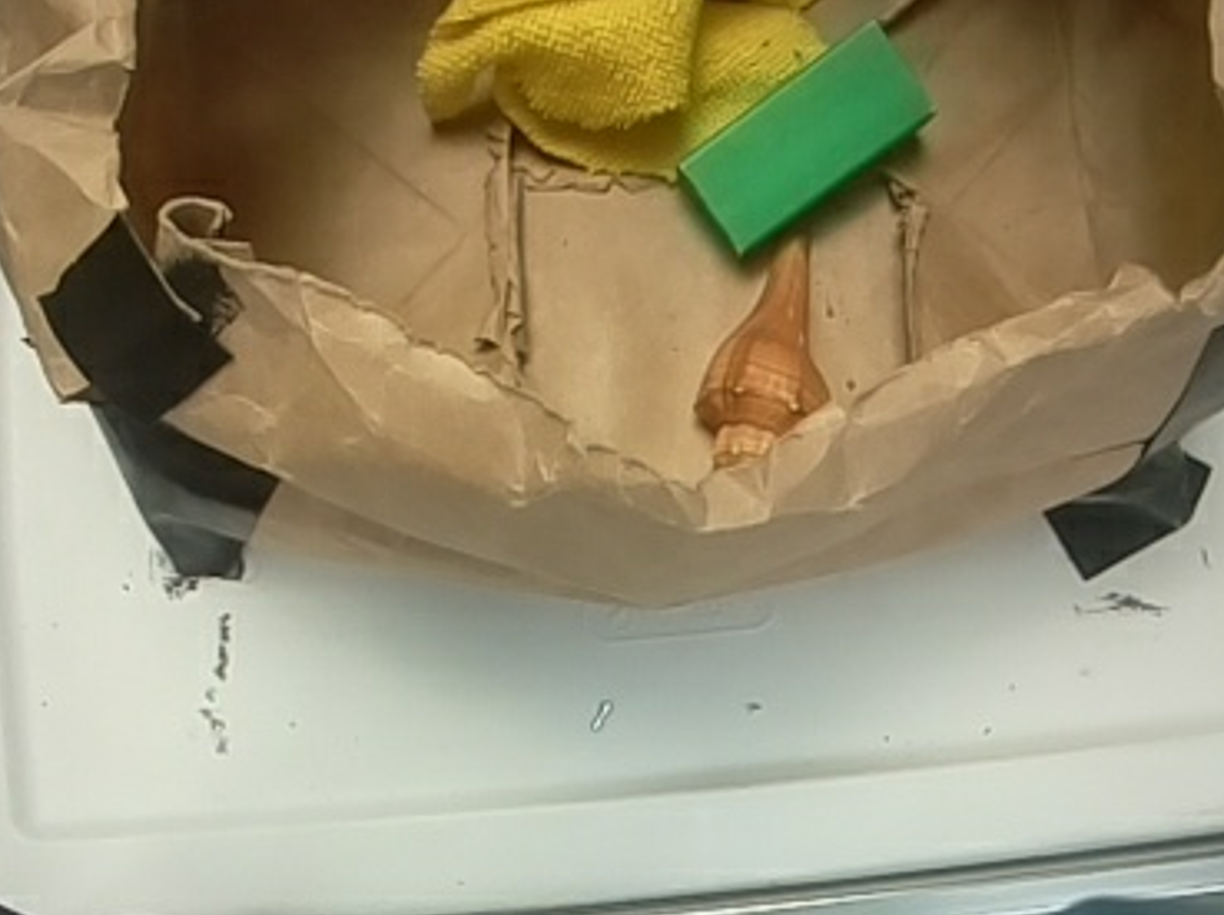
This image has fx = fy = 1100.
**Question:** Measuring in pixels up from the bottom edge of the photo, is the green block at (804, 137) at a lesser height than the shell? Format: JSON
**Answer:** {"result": "no"}

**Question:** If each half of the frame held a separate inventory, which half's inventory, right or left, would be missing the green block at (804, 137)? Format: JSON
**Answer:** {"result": "left"}

